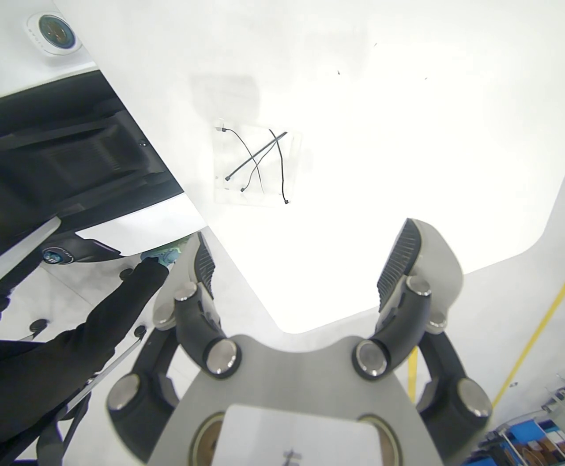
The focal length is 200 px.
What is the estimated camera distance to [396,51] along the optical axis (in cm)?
22.3

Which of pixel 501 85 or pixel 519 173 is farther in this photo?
pixel 519 173

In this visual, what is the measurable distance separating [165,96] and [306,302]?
1.267ft

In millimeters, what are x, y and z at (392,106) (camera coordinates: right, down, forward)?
(118, -142, 250)

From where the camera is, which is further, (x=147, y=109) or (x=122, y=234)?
(x=122, y=234)

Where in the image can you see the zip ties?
(258, 160)

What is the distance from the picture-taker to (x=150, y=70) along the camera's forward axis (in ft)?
0.651

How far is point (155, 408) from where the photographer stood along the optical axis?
6.0 centimetres

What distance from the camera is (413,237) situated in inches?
3.73

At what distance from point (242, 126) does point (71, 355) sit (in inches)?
34.52

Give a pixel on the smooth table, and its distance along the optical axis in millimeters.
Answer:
(397, 155), 281 millimeters

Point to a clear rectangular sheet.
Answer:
(293, 176)

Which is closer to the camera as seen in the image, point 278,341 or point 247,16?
point 247,16

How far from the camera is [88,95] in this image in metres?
0.465

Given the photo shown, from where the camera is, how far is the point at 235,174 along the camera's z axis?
0.851ft

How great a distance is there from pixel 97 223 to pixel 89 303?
3.015 ft

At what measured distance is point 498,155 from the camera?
1.000ft

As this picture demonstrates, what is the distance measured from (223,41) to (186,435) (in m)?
0.278

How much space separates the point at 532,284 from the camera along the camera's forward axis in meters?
1.686

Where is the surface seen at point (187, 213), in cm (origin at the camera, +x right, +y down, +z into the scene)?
(-34.4, -1.4, 60.1)
